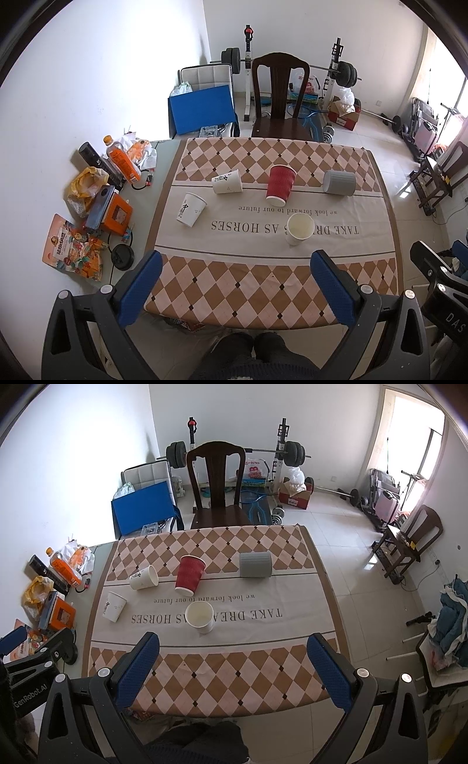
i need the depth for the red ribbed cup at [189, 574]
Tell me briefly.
Depth: 54.7 cm.

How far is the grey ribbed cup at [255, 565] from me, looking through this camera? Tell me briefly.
It's about 55.9 cm away.

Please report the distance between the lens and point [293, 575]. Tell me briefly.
The camera is 62.7 cm from point [293, 575].

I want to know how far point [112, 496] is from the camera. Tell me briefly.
Approximately 101.6 cm.

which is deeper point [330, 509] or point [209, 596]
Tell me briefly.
Point [330, 509] is further.

